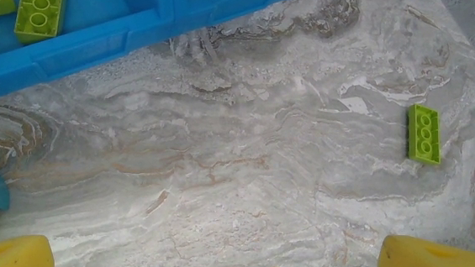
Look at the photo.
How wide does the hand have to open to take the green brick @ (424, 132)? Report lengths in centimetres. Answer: roughly 3.7 cm
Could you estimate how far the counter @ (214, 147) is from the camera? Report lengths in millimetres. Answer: 305 mm from the camera.
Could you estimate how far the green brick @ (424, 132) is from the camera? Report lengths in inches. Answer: Looks like 14.4 in.
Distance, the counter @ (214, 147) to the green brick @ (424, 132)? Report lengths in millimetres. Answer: My estimate is 243 mm.
